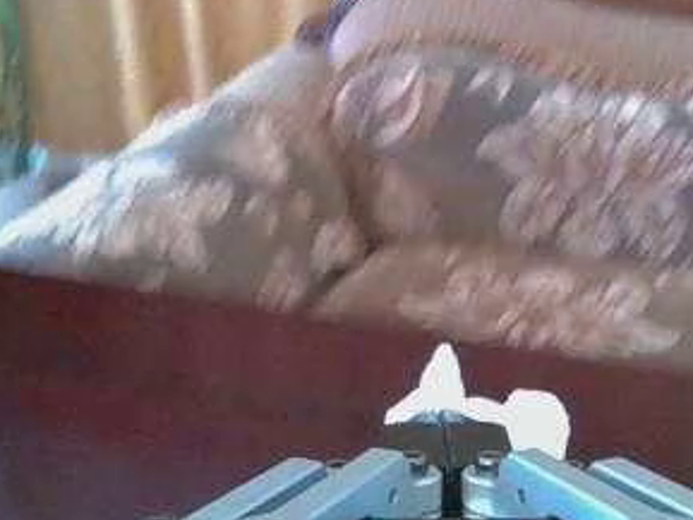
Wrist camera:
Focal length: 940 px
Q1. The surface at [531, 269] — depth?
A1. Approximately 1247 millimeters.

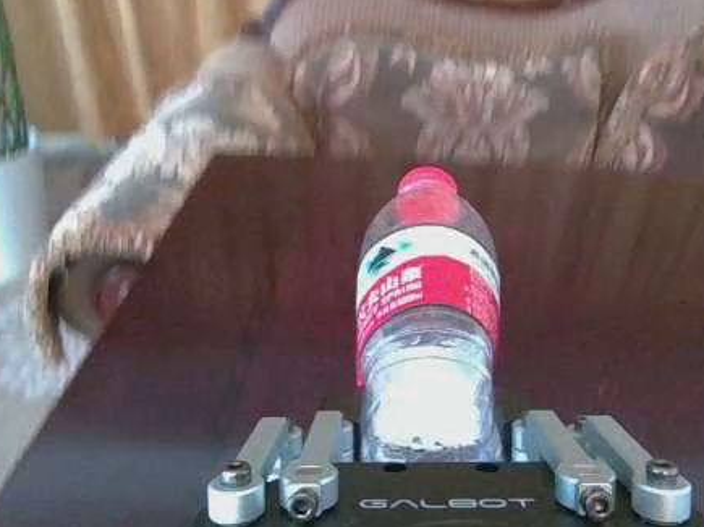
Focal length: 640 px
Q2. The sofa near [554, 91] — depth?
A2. Approximately 1360 millimeters.

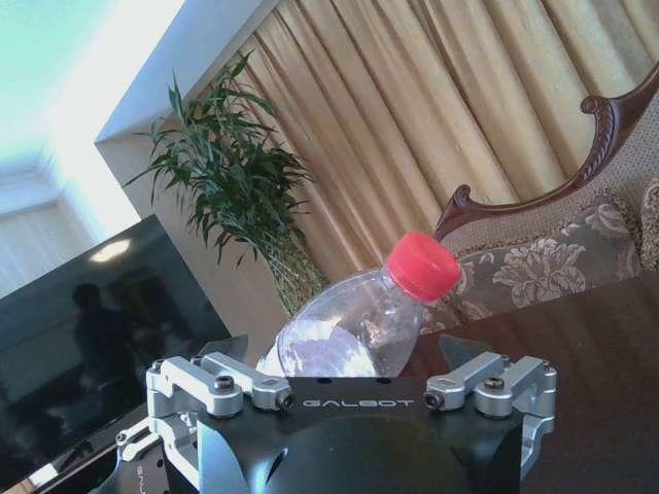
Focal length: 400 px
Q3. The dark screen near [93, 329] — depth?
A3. Approximately 2251 millimeters.

